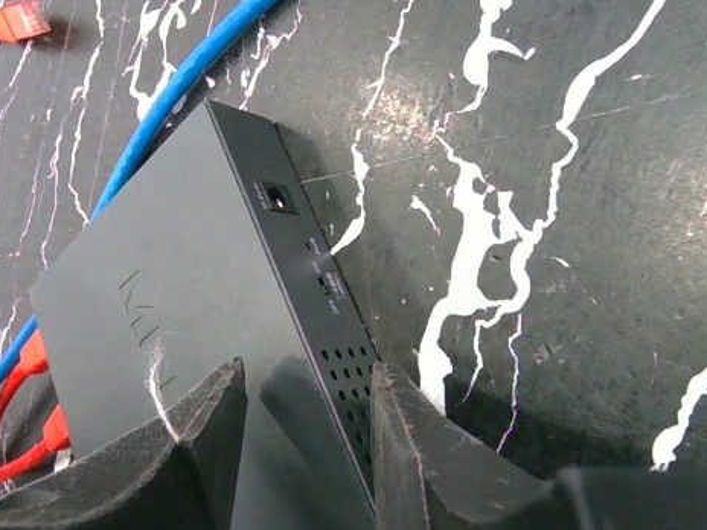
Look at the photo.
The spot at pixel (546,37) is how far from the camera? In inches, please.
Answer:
about 5.7 inches
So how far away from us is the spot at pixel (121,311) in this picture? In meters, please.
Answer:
about 0.183 meters
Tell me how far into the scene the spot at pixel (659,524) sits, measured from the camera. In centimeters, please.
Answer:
about 3.1 centimeters
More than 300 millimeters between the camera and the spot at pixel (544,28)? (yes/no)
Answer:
no
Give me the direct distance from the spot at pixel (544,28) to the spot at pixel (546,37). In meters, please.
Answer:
about 0.002 meters
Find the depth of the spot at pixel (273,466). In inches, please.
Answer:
about 5.9 inches
